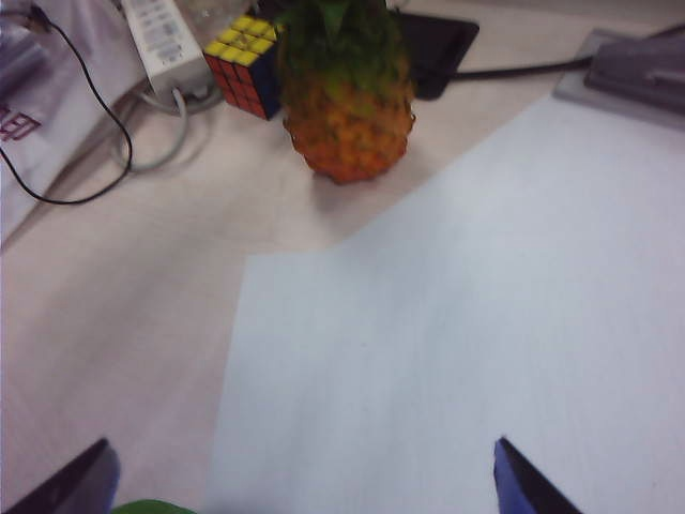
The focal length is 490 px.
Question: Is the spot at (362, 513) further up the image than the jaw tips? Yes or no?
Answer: no

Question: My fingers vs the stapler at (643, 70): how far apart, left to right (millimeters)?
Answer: right: 227mm

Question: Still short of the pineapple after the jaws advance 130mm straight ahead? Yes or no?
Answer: yes

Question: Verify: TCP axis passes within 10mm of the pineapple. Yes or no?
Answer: no

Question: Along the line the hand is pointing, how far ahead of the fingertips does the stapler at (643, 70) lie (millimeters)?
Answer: roughly 333mm

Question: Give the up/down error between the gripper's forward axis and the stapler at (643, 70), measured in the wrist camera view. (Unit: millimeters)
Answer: up: 8mm

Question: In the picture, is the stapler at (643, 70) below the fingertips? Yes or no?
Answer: no

